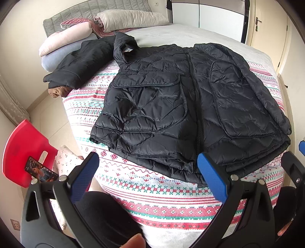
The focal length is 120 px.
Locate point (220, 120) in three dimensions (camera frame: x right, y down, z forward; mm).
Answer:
(160, -3, 229)

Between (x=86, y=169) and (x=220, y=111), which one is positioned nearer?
(x=86, y=169)

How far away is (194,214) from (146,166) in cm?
13.3

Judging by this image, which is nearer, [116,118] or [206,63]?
[116,118]

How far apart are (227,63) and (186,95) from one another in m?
0.213

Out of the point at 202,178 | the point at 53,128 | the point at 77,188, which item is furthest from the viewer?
the point at 53,128

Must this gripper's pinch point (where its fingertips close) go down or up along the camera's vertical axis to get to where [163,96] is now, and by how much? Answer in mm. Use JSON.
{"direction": "up", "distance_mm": 96}

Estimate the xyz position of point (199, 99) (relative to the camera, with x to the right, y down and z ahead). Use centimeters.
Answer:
(12.2, -5.5, 26.5)

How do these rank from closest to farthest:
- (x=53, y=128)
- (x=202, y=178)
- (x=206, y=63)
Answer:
(x=202, y=178) < (x=206, y=63) < (x=53, y=128)

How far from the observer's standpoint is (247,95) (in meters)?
0.237

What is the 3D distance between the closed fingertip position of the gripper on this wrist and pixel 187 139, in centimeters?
9.1

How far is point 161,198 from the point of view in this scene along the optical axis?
17.9 cm

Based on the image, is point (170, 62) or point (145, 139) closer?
point (145, 139)

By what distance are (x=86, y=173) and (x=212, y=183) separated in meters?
0.104

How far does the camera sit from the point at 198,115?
0.244m

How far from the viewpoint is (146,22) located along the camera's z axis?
1.072 m

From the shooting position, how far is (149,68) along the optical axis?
0.388 meters

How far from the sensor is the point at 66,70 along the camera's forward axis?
16.32 inches

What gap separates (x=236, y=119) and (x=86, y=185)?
0.985ft

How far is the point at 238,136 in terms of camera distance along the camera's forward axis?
196 millimetres

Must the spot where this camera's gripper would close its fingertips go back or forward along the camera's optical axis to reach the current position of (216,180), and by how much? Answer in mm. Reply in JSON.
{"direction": "back", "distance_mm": 60}

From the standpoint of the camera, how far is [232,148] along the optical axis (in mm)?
178

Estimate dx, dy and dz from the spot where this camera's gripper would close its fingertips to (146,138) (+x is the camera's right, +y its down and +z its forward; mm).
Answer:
(-4, -3, 92)

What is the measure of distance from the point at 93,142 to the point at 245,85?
1.527ft

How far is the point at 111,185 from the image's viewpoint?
210 millimetres

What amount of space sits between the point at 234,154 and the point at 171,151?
125 millimetres

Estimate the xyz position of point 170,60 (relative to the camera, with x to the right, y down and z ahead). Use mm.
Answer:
(81, -233, 402)
